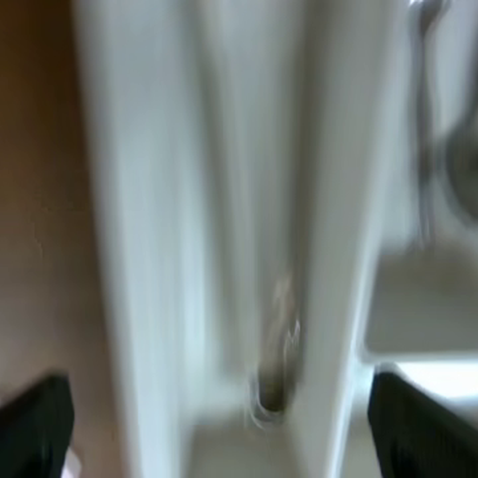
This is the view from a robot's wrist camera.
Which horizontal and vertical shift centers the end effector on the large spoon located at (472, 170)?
11.3 centimeters right, then 1.5 centimeters up
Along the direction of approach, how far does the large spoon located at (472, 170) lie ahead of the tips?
around 11.9 centimeters
